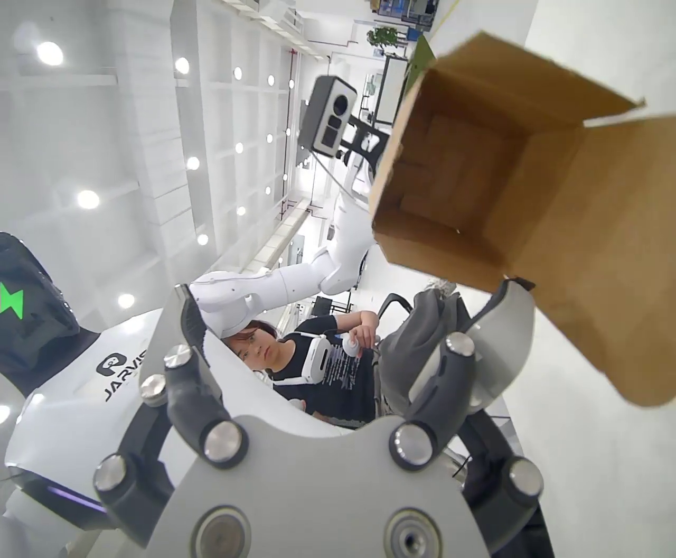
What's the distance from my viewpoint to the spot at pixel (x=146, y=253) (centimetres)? roughly 361.4cm
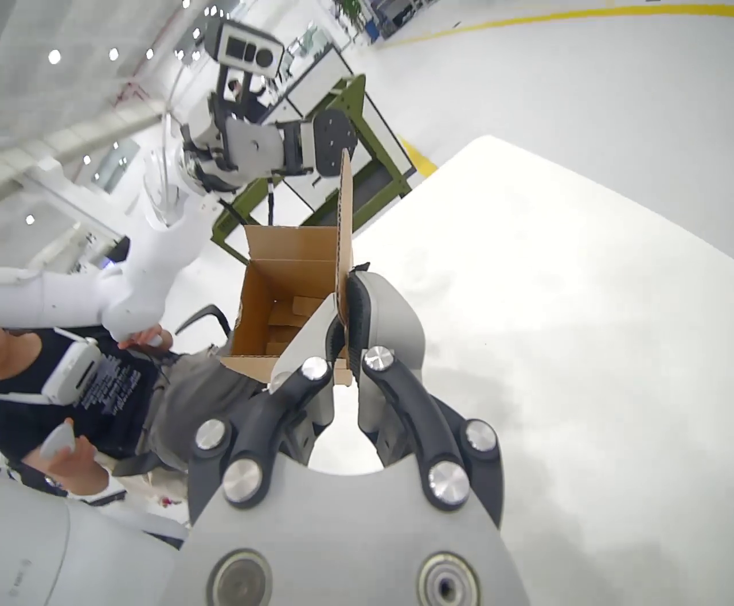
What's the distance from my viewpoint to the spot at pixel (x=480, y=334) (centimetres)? roughly 29.6cm
